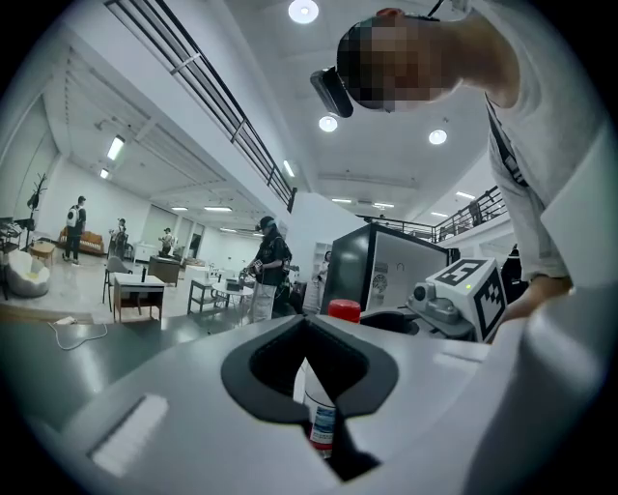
**depth of the hall at 268,276
(A) 2.82 meters
(B) 1.78 meters
(C) 1.12 meters**
(B) 1.78 meters

**I want to know how far point 366,186 is from the camera.
(A) 6.75 meters
(B) 11.73 meters**
(A) 6.75 meters

**how far apart the hall at 268,276 and point 400,133
(A) 5.76 meters
(B) 10.68 meters
(C) 19.80 meters
(D) 3.11 meters**
(A) 5.76 meters

**Check whether the distance from the camera to point 250,213 is below 9 meters.
(A) Yes
(B) No**
(A) Yes

